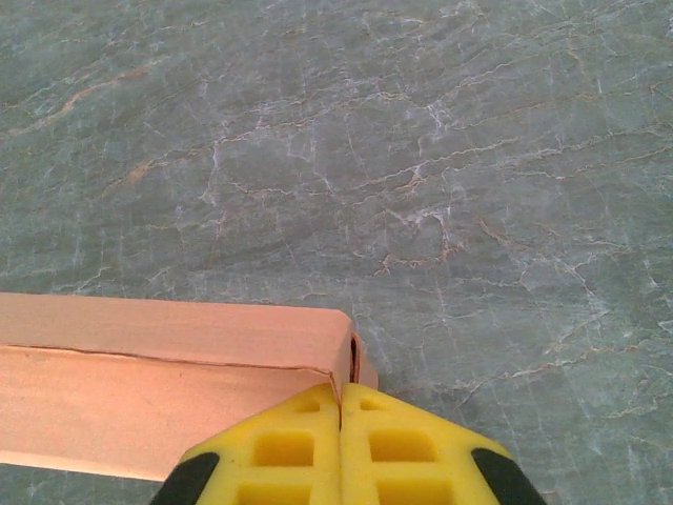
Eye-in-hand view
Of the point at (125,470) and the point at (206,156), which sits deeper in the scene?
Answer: the point at (206,156)
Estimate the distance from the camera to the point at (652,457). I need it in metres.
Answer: roughly 0.167 m
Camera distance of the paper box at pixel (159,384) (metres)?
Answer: roughly 0.108 m
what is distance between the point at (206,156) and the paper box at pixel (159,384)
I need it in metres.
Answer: roughly 0.205 m
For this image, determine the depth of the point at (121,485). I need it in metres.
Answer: roughly 0.214 m
